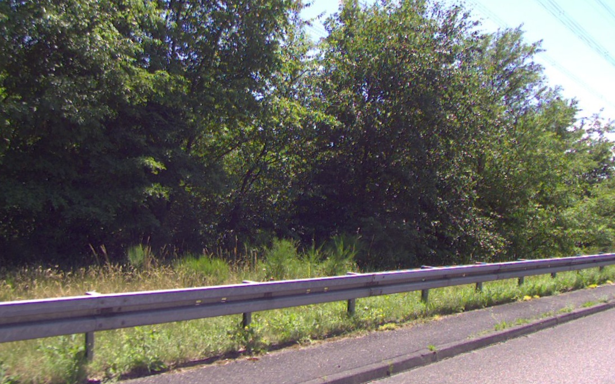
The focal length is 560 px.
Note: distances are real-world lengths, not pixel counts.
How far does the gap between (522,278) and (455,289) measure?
270 cm

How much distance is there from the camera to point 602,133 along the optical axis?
1638 inches

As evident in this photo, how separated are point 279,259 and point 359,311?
5310mm

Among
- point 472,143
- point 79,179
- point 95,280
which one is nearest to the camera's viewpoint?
point 95,280

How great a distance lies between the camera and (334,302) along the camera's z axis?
8175 mm

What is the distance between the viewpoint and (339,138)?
1776 centimetres

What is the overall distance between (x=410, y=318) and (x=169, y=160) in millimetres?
7592

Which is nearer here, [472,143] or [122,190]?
[122,190]

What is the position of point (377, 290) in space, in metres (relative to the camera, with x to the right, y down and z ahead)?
(0.90, 1.25, 7.51)

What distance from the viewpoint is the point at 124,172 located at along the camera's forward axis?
525 inches

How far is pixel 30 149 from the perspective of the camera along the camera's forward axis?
1262 cm

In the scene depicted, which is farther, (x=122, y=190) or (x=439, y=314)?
(x=122, y=190)

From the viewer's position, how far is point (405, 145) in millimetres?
20195

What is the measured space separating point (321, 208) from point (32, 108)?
11.4 meters

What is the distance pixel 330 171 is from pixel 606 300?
8.74m

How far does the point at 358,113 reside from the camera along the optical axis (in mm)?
16646

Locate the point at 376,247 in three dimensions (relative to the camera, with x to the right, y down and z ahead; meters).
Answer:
(1.99, 1.60, 16.85)

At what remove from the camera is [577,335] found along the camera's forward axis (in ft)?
27.6

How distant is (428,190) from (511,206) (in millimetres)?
8416

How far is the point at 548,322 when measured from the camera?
363 inches

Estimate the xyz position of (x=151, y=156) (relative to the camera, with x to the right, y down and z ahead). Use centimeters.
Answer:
(-341, -75, 1186)

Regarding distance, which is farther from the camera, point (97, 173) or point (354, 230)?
point (354, 230)

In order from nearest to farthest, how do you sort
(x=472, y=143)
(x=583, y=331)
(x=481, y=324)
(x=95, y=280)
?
(x=481, y=324) < (x=583, y=331) < (x=95, y=280) < (x=472, y=143)
